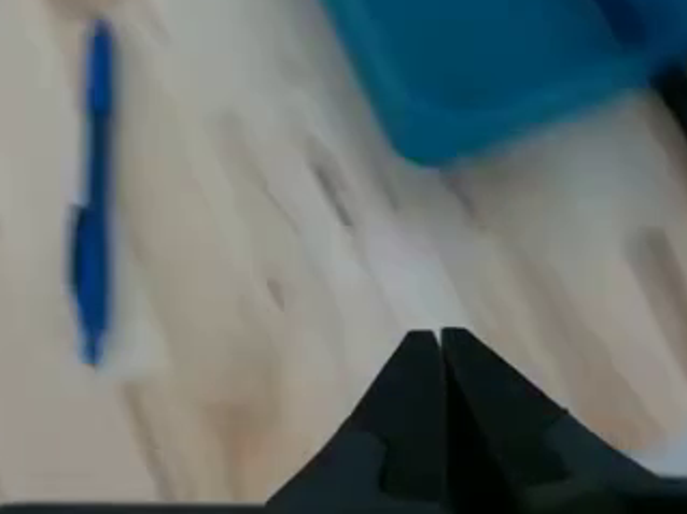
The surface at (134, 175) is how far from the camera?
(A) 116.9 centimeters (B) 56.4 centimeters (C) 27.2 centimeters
C
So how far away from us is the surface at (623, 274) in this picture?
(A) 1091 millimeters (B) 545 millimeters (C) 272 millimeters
C
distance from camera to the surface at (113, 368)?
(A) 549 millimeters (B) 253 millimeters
B
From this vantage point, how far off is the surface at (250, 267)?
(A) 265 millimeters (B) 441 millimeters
A
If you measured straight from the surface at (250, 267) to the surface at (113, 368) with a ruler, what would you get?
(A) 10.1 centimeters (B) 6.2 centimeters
B
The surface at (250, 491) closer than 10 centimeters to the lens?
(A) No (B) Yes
A
